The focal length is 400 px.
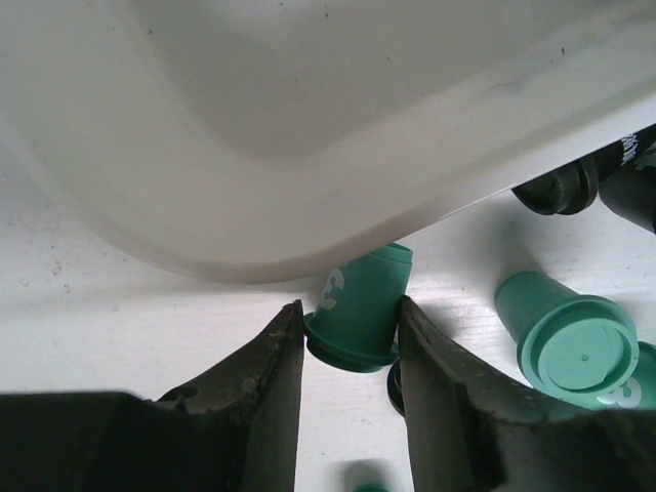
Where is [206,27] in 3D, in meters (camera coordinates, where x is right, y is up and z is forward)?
(-0.039, 0.070, 0.126)

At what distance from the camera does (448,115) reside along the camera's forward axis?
0.135 m

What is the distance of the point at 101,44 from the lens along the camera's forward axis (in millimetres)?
127

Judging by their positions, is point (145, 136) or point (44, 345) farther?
point (44, 345)

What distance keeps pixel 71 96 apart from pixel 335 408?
0.499 ft

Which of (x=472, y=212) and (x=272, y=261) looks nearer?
(x=272, y=261)

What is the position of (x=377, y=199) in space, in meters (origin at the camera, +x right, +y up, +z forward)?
(0.011, 0.011, 0.094)

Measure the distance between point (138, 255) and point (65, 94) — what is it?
50 mm

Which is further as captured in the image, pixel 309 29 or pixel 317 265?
pixel 309 29

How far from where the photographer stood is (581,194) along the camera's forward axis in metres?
0.115

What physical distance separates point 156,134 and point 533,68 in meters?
0.125

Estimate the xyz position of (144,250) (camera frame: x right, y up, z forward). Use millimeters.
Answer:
(-42, -1, 91)

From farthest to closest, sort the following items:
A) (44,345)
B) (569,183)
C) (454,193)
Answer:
(44,345), (569,183), (454,193)

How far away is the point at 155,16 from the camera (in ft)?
0.410

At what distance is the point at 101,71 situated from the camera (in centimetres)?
12.3

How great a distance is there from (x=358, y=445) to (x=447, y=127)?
14.5 cm

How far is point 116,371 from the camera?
0.565ft

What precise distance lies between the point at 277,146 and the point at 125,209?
5.9 centimetres

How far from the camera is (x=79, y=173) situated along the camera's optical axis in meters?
0.093

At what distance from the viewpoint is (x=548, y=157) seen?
79mm

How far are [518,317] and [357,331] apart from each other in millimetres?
57

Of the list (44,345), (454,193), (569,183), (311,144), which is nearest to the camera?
(454,193)

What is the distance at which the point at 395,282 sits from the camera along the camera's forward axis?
133 mm
